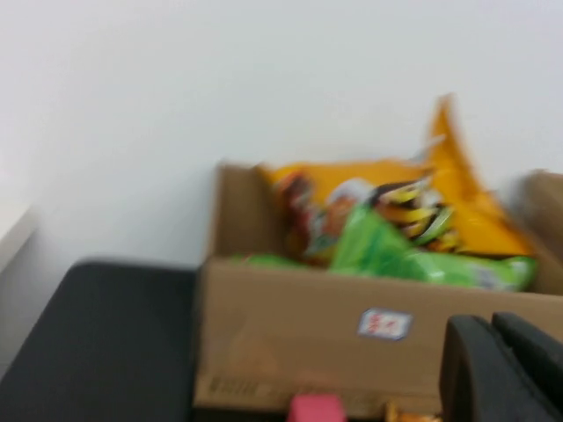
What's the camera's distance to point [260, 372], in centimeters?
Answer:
42.7 centimeters
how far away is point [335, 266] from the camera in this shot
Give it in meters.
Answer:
0.457 meters
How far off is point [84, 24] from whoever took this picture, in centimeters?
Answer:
51.6 centimeters
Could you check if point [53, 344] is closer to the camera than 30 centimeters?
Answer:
no
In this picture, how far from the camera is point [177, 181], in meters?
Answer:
0.595 meters
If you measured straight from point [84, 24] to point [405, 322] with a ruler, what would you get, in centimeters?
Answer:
40.4 centimeters
